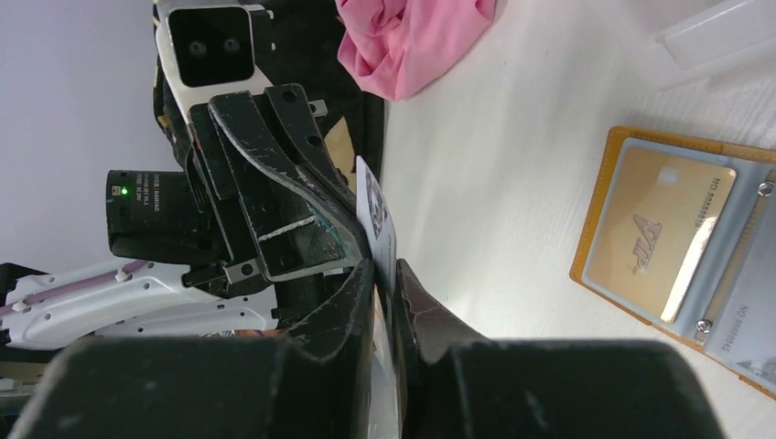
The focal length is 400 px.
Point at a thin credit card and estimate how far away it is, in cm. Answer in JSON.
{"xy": [669, 189], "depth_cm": 20.5}
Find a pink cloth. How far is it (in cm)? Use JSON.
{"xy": [386, 36], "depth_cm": 44.0}
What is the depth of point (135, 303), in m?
0.349
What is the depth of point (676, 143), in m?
0.204
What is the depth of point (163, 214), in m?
0.257
